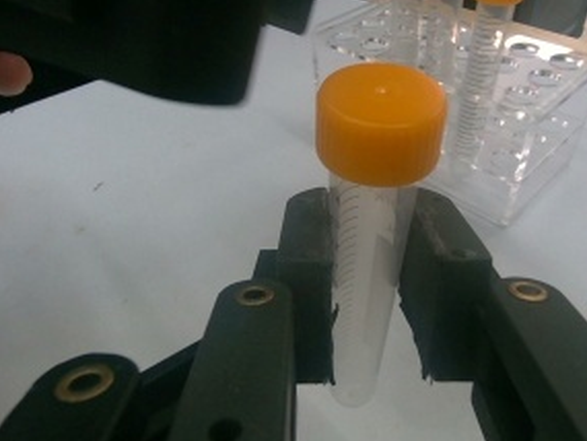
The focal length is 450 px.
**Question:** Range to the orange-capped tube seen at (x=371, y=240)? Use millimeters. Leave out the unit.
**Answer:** 76

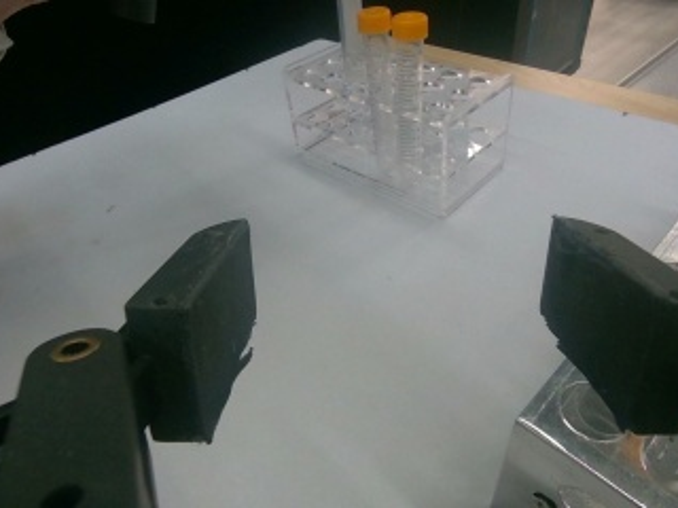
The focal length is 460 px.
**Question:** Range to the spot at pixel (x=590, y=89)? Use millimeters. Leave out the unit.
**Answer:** 477

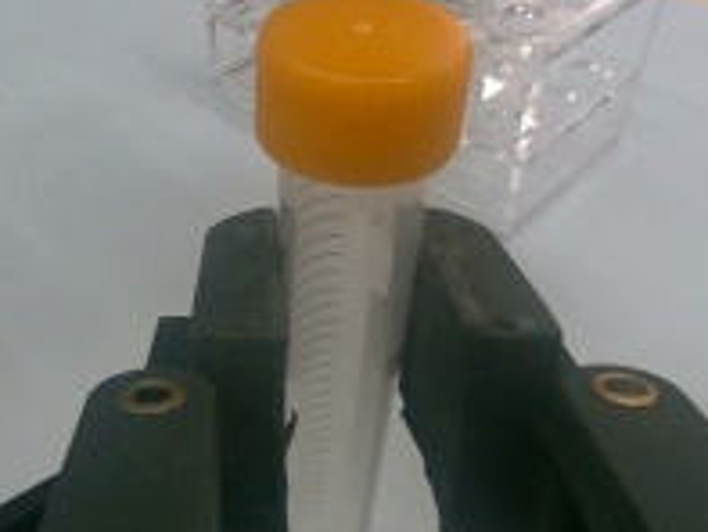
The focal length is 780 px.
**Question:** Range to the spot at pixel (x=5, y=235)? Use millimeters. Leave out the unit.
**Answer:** 269

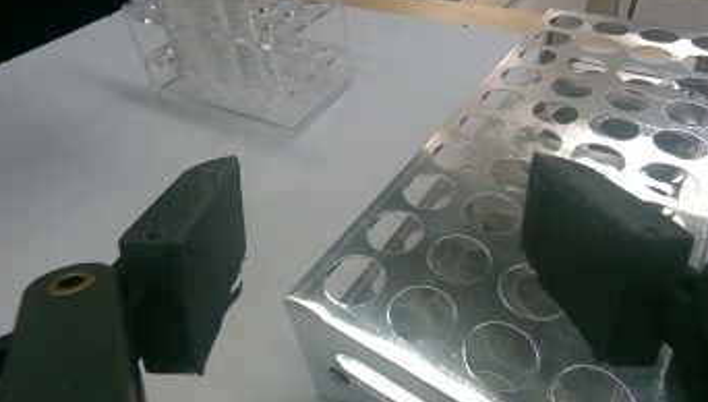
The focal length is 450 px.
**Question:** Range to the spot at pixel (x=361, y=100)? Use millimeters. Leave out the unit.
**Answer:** 350

